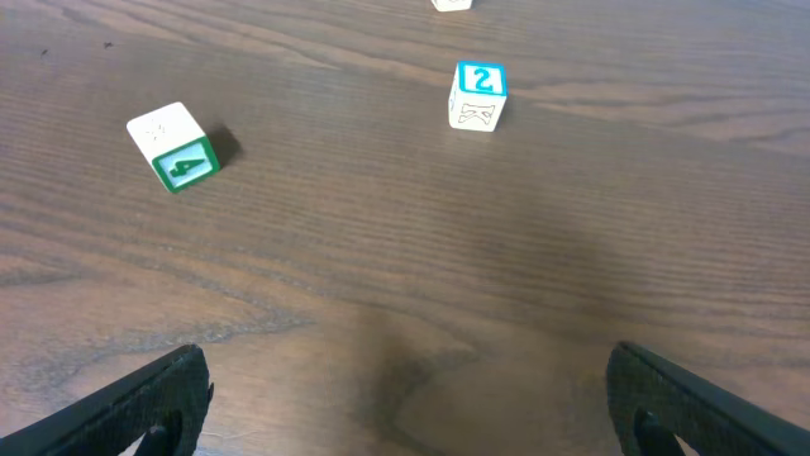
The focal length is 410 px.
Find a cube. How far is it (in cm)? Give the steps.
Position in the image: (170, 138)
Edges: (149, 162), (200, 128)
Size in pixels = √((200 - 149)² + (162 - 128)²) = 61 px
Physical size ≈ 2.9 cm
Distance from the camera = focal length · physical size / size in pixels = 410 · 2.9 / 61 = 19.5 cm
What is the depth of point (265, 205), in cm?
22.6
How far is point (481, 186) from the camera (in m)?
0.25
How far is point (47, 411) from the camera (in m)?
0.17
